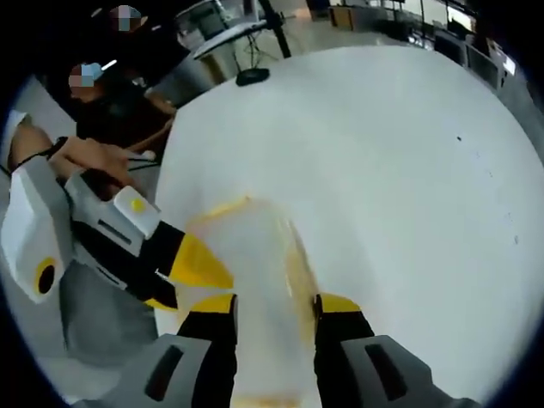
measured depth of point x=237, y=259: 21.7 cm
closest between point x=288, y=179 and point x=168, y=185: point x=288, y=179
point x=304, y=319 behind point x=125, y=228 (depth): 8.8 cm
depth at point x=420, y=287: 13.3 cm
depth reading for point x=286, y=207: 22.7 cm
